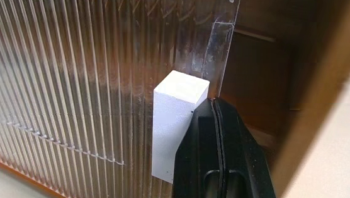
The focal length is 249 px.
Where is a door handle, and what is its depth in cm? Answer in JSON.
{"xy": [178, 124], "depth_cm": 9.9}
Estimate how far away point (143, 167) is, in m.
0.134
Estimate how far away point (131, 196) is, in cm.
15.0
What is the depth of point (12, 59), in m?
0.142
